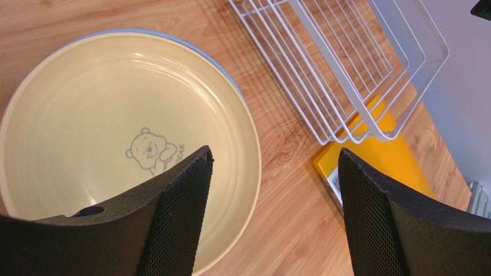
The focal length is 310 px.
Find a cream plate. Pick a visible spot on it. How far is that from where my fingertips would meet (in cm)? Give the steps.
Where the fingertips would meet: pixel (274, 155), depth ≈ 14.9 cm
Cream plate: pixel (103, 119), depth ≈ 26.4 cm
Ahead = object depth − fingertip depth = 26.4 − 14.9 = 11.5 cm
Right of the fingertips ≈ -14.8 cm
Down from the fingertips ≈ -1.5 cm
Distance = √(ahead² + right² + down²) = √(11.5² + (-14.8)² + (-1.5)²) = 18.8 cm
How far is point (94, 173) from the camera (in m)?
0.25
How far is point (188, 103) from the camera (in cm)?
30.6
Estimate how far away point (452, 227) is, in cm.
5.7
